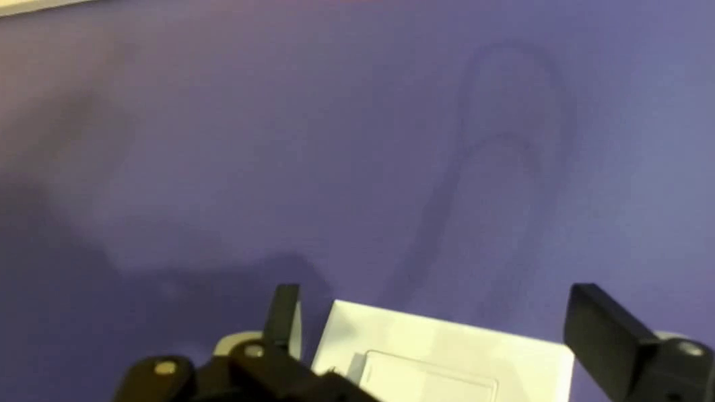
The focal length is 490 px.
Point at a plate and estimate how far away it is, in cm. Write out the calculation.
Location: (448, 332)
Edges: (318, 347), (569, 396)
Span in the image = sqrt((569 - 318)^2 + (396 - 347)^2) = 256 px
Actual span: about 12.1 cm
Depth = focal length * actual span / span in the image = 490 * 12.1 / 256 = 23.2 cm
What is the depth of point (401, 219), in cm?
28.8
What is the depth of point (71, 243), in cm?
38.6
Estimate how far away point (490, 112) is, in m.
0.30
